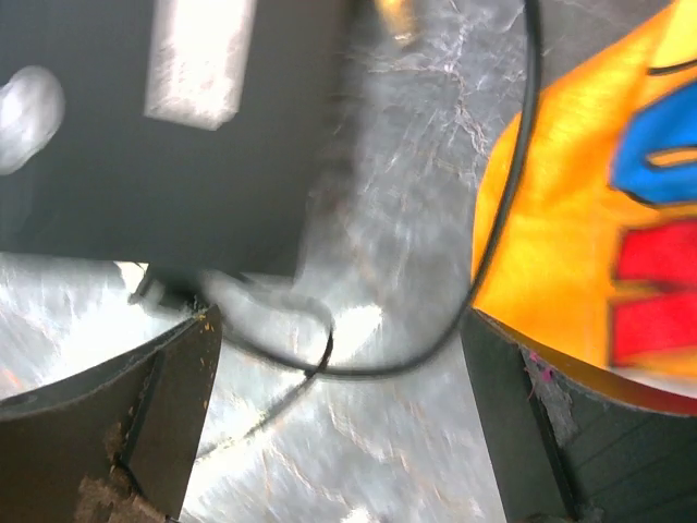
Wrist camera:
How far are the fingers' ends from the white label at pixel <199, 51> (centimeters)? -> 10.0 cm
